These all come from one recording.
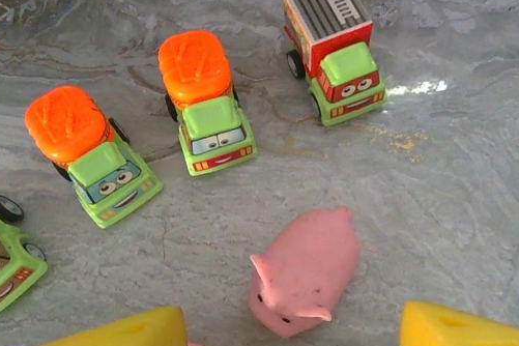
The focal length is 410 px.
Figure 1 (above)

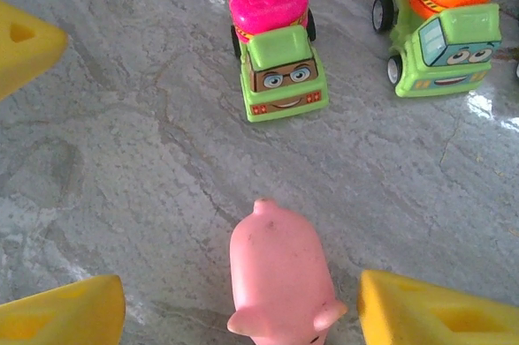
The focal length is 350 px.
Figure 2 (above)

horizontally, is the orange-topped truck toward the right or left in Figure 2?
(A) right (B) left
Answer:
A
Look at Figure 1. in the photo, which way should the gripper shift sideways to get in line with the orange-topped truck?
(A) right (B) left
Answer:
B
